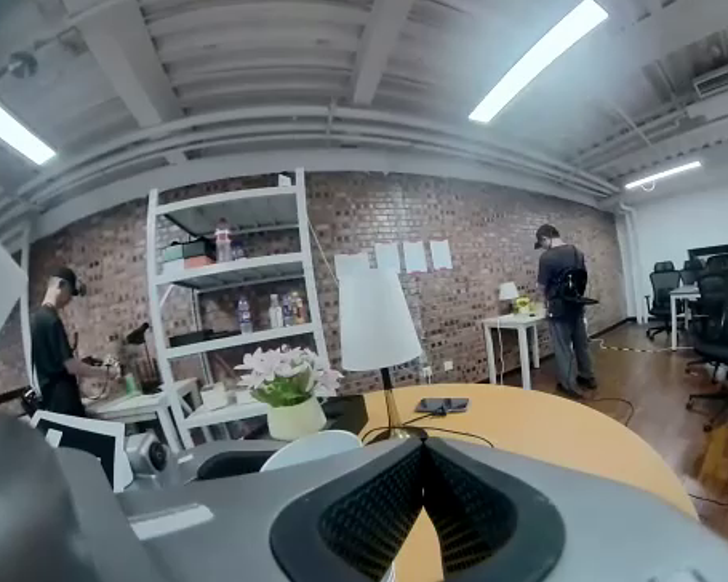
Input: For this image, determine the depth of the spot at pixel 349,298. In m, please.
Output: roughly 0.43 m
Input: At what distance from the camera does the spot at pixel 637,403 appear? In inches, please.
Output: roughly 39 in
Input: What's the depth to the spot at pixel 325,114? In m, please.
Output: roughly 1.70 m
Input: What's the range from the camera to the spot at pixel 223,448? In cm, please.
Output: roughly 16 cm
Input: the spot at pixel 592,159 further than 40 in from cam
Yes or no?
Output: yes
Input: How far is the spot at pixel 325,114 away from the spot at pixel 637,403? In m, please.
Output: roughly 3.38 m
